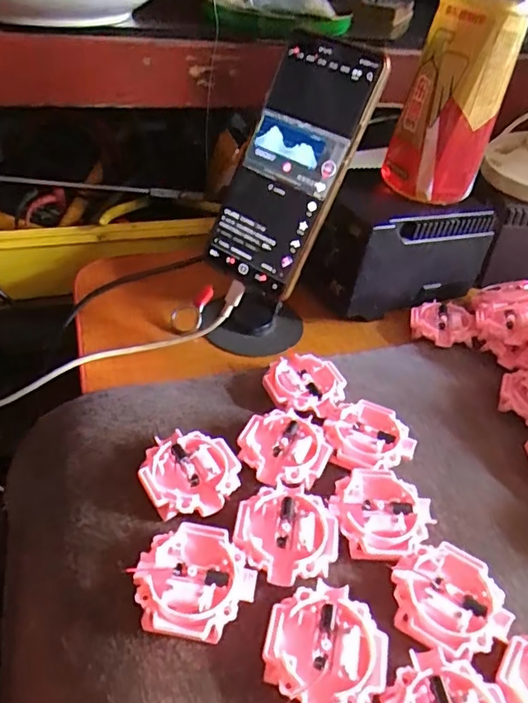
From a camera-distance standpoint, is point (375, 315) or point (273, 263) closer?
point (273, 263)

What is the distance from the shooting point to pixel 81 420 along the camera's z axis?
1.113 feet

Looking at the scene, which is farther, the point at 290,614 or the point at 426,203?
the point at 426,203

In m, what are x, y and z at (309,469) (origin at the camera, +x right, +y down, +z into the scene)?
(0.026, 0.068, 0.313)

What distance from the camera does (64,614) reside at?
0.848 feet

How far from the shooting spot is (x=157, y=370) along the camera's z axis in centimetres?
40.0

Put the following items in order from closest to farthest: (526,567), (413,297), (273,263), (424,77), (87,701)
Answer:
(87,701), (526,567), (273,263), (424,77), (413,297)

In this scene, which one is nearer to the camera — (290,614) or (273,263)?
(290,614)

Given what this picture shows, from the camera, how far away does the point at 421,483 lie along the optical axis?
32.0cm

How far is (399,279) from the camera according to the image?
0.445 metres

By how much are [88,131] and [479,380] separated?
0.454m

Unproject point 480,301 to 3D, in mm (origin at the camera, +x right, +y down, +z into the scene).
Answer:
(181, -42, 453)

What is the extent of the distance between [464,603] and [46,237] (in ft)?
1.424

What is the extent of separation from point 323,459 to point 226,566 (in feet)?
0.290

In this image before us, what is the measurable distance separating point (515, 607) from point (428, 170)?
0.314 meters

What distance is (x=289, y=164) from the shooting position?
0.367 m

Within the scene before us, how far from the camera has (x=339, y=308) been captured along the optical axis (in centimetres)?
44.8

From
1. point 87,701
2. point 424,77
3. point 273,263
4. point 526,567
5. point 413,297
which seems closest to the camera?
point 87,701

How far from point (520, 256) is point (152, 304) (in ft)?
1.091

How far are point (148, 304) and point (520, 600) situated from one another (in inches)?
12.56

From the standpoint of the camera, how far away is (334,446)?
0.329 meters

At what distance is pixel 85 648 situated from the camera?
24.4 centimetres

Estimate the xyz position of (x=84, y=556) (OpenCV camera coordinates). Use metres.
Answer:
(-0.091, 0.104, 0.276)
